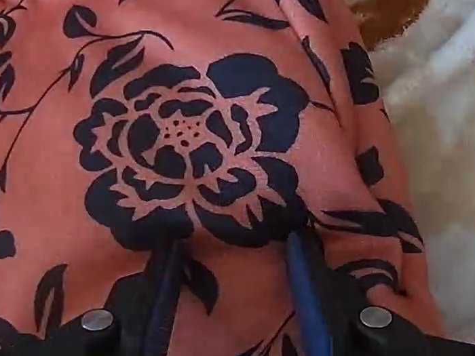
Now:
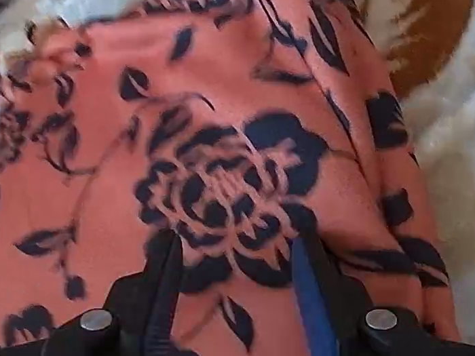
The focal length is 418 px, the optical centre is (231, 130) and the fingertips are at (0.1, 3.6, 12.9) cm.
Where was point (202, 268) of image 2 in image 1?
[153, 221]
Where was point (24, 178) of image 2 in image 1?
out of view
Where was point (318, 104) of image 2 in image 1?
[295, 52]
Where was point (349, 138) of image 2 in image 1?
[328, 91]
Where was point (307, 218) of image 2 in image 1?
[287, 177]
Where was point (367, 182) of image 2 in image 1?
[347, 140]
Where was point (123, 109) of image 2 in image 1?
[66, 47]
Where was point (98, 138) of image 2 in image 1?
[37, 77]
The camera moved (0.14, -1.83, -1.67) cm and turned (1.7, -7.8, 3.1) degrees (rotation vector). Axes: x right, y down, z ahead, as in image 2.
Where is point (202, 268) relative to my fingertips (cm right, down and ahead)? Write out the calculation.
In image 1: (153, 221)
Lens distortion: too large to triangulate
Depth ≈ 14.5 cm
Right of the camera ≈ -1.1 cm
Down from the camera ≈ 5.0 cm
Offset = (right, down, depth) - fingertips = (-1.1, 5.0, 14.5) - (0.1, 3.6, 12.9) = (-1.2, 1.4, 1.6) cm
Between the fingers? maybe
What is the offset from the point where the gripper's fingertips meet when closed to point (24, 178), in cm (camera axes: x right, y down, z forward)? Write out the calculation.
In image 1: out of view, so can't triangulate
Depth ≈ 20.1 cm
Right of the camera ≈ -11.0 cm
Down from the camera ≈ 2.5 cm
Offset = (right, down, depth) - fingertips = (-11.0, 2.5, 20.1) - (0.1, 3.6, 12.9) = (-11.1, -1.1, 7.2) cm
Between the fingers? no
